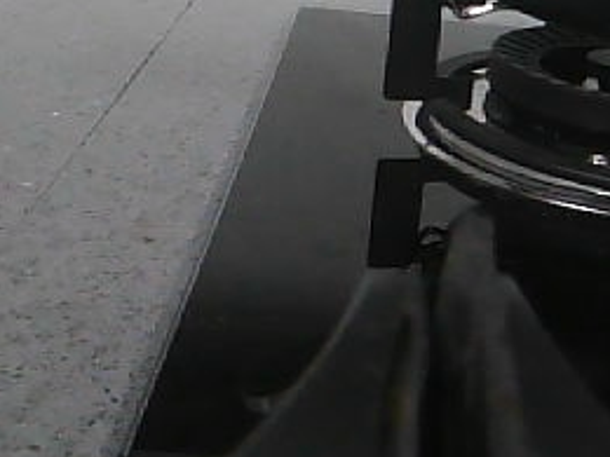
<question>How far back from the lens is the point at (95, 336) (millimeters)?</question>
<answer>321</answer>
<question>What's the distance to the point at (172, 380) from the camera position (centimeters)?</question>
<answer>29.8</answer>
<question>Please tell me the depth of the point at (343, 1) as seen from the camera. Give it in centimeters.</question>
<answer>67.2</answer>
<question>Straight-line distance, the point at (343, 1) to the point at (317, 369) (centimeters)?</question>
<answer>58.8</answer>
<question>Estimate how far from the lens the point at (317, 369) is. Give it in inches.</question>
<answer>4.1</answer>
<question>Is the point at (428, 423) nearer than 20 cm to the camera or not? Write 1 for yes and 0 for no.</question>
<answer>1</answer>
